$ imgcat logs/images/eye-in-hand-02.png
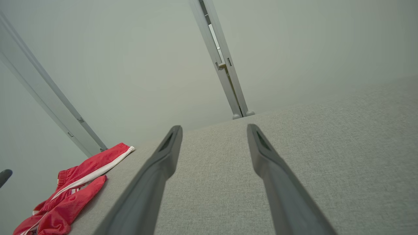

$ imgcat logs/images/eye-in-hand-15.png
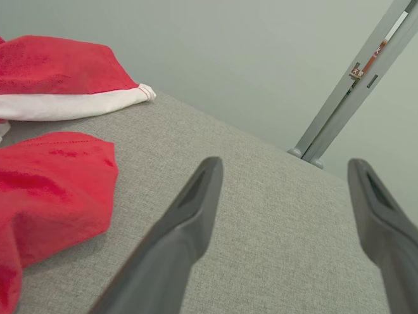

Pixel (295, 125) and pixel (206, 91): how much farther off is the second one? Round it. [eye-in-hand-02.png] 42 centimetres
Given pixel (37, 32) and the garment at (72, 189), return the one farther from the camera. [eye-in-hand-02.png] pixel (37, 32)
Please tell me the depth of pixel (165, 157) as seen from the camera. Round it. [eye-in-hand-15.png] 33 centimetres
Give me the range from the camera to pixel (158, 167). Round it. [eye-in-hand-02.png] 8 centimetres
